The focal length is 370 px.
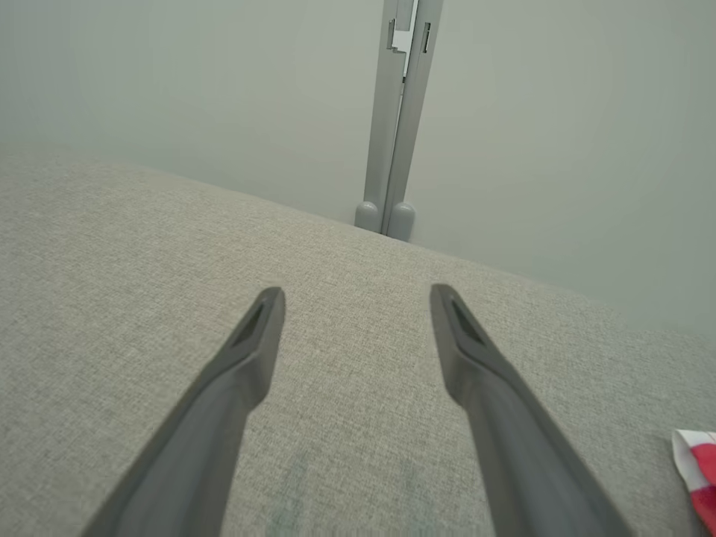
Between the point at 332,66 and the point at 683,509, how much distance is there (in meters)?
0.553

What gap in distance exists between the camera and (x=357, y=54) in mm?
492

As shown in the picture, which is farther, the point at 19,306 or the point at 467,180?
the point at 467,180

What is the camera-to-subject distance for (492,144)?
0.518m

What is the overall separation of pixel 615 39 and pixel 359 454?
1.688ft

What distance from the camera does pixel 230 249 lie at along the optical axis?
0.870ft

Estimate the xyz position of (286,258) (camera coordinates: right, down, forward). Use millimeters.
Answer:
(-52, -7, 265)

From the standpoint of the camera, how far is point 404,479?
0.497 feet

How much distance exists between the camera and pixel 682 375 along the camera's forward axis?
223 mm

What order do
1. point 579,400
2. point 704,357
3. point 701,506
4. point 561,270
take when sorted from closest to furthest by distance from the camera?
point 701,506
point 579,400
point 704,357
point 561,270

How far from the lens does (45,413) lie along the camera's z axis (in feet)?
0.498

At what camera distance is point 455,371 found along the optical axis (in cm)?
8.4

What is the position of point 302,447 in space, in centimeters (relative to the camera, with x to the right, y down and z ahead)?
(-2.4, 7.6, 15.6)

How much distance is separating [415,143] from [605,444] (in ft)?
1.519

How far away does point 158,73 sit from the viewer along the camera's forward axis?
1.968 feet

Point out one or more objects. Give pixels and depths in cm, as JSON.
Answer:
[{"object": "grey post", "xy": [407, 112], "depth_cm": 52.8}]

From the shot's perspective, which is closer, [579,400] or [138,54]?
[579,400]
